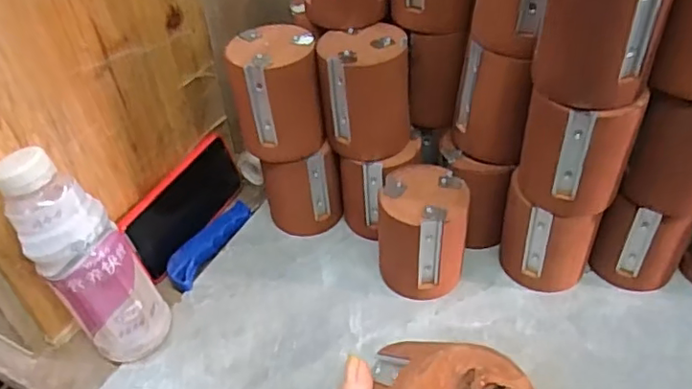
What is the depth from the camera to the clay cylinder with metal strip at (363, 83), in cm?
53.1
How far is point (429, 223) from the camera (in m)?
0.50
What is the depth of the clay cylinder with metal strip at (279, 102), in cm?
53.7
